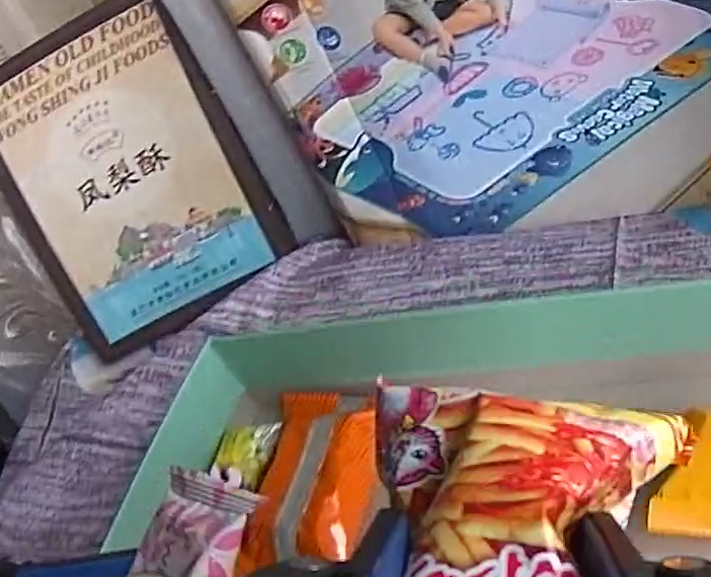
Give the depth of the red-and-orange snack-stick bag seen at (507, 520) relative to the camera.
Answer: Roughly 12.6 cm from the viewpoint.
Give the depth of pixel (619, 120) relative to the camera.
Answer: Roughly 37.6 cm from the viewpoint.
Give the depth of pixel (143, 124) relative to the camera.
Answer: Roughly 48.2 cm from the viewpoint.
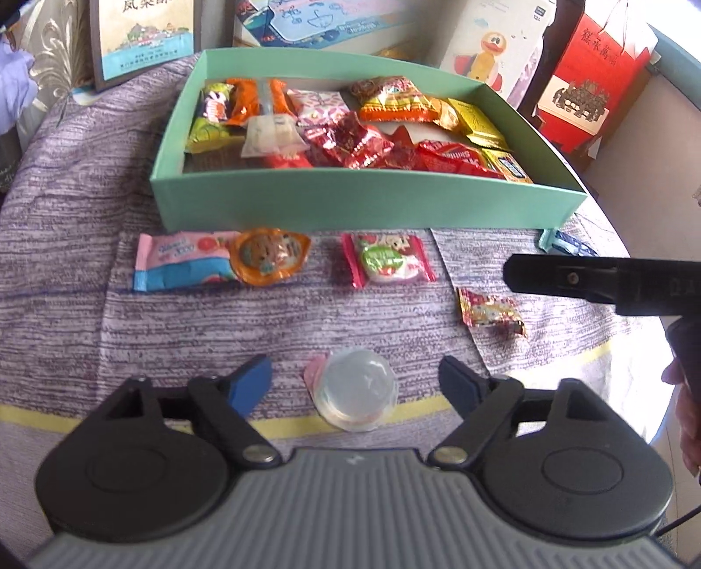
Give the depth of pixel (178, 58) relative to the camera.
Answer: Roughly 33.7 cm from the viewpoint.
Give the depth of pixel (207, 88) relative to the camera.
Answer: Roughly 27.1 cm from the viewpoint.
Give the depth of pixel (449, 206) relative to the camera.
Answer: Roughly 23.6 cm from the viewpoint.
